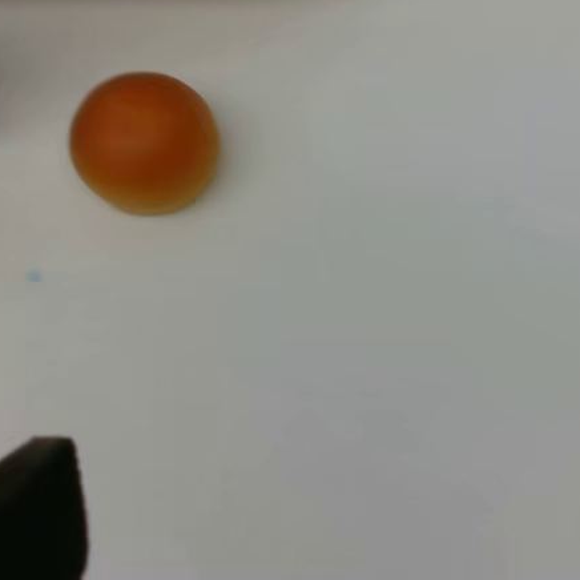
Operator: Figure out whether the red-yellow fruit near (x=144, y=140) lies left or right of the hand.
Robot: It's left for the red-yellow fruit near (x=144, y=140).
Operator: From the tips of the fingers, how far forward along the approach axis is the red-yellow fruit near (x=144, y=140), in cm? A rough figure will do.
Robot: About 24 centimeters.
